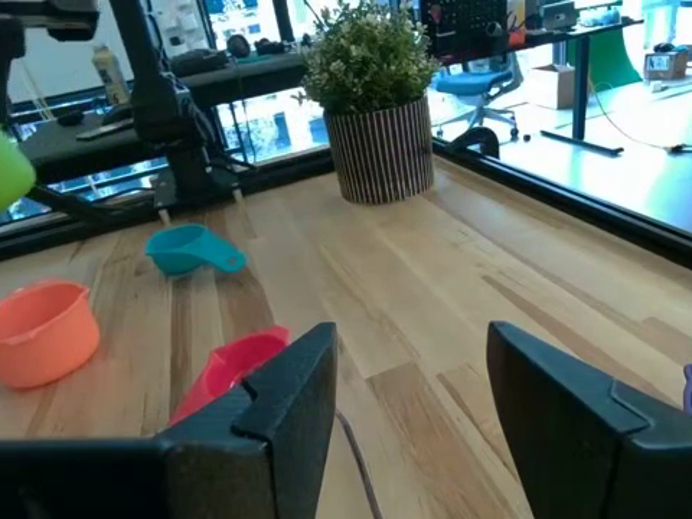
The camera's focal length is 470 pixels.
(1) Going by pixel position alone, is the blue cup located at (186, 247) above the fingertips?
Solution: yes
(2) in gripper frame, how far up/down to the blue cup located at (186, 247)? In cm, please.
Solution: down 10.2 cm
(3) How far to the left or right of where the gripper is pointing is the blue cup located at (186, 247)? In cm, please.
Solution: left 20.8 cm
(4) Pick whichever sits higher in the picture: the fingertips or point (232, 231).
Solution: point (232, 231)
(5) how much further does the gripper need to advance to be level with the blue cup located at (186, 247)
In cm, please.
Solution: 36.8 cm
